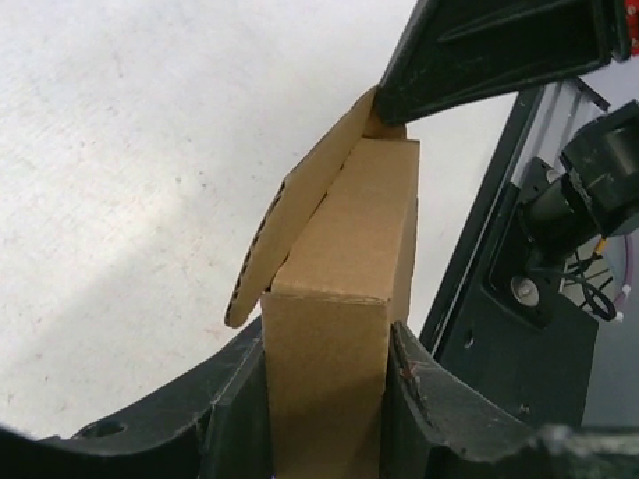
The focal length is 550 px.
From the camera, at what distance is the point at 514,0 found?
17.7 cm

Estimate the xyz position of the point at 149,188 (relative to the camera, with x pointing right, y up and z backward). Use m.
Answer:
(-0.113, 0.034, -0.373)

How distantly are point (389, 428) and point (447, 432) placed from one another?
4.3cm

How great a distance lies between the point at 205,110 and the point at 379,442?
1.163 feet

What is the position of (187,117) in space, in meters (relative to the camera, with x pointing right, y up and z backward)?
(-0.097, 0.090, -0.416)

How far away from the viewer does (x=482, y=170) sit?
1.744 feet

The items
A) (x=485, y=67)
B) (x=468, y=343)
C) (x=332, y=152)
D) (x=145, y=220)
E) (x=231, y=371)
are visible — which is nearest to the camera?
(x=231, y=371)

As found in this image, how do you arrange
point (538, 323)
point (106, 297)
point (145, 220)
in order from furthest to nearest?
point (538, 323) → point (145, 220) → point (106, 297)

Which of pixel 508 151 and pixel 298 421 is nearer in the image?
pixel 298 421

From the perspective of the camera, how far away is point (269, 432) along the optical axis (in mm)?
123

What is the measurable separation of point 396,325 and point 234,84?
0.366 meters

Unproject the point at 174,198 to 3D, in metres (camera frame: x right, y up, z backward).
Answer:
(-0.097, 0.027, -0.377)

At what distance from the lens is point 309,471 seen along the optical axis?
0.124 metres

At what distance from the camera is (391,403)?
0.361ft

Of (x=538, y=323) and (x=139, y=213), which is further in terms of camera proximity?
(x=538, y=323)

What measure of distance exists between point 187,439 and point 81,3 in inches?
17.47

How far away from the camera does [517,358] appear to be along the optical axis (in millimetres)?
426

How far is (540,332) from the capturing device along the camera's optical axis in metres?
0.450

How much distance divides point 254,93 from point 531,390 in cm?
32.5

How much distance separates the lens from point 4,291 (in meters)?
0.305

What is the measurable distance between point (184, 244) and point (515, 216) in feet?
0.994

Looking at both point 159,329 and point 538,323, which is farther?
point 538,323

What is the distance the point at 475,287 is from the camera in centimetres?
44.6
